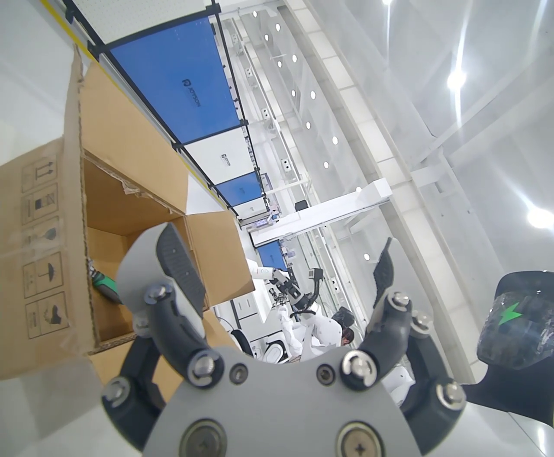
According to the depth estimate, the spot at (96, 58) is 164.2 centimeters from the camera.
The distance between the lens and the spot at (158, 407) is 6.6 centimeters.
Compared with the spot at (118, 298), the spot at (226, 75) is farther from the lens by 179.6 centimeters.
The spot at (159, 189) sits 39.8 centimeters from the camera.
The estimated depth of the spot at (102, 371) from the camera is 17.4 centimeters.
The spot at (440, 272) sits 445.1 centimeters from the camera.
